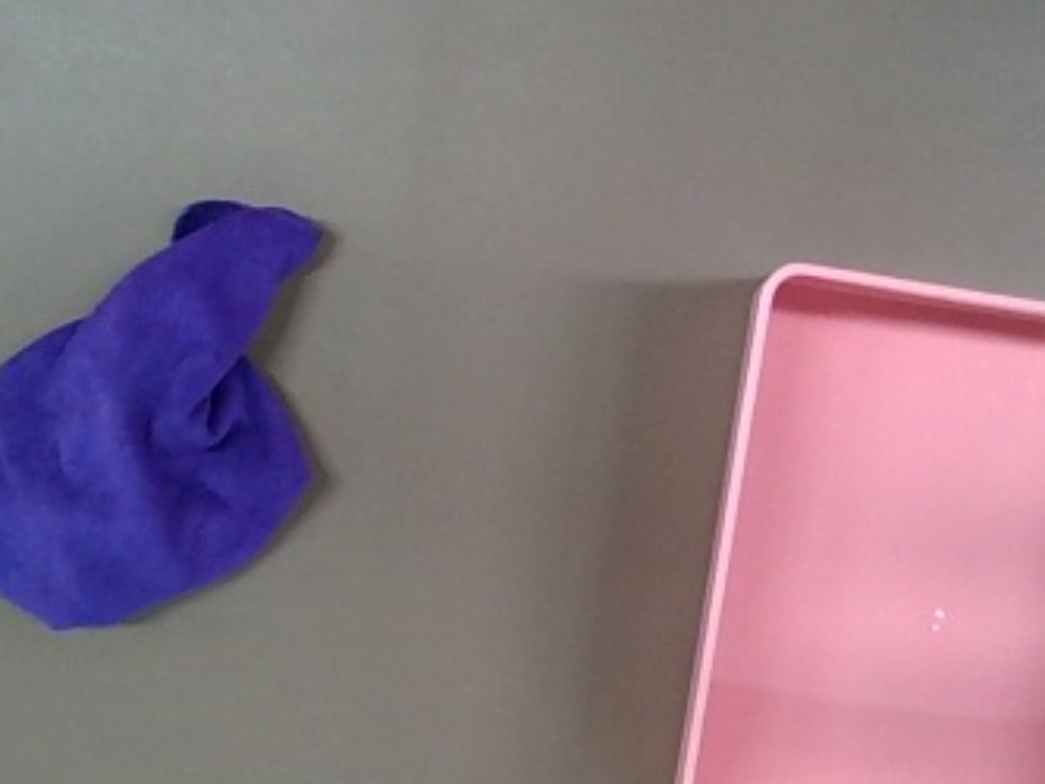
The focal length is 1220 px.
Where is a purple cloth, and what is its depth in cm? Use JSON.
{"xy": [139, 456], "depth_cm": 52.8}
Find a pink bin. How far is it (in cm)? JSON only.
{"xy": [1024, 531], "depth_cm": 58.0}
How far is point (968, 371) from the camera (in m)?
0.567
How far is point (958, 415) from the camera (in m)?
0.570
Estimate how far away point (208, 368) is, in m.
0.525
